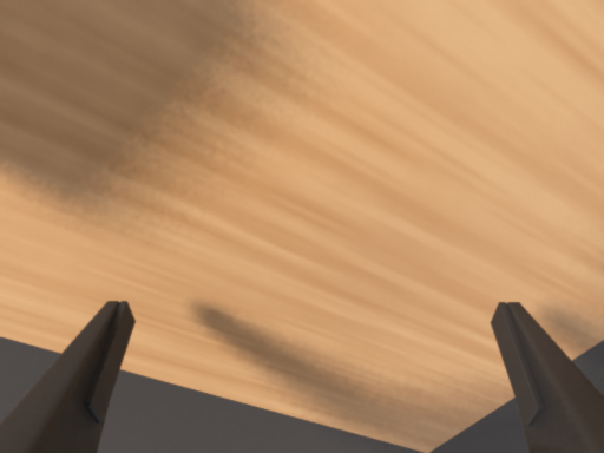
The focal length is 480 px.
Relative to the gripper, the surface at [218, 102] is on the left.
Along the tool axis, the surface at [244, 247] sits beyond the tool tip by 1.5 centimeters.
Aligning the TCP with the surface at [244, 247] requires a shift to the left.
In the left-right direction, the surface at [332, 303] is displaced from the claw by 0.6 centimeters right.
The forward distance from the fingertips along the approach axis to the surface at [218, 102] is 1.7 centimeters.
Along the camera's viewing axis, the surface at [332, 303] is 14.5 centimeters out.
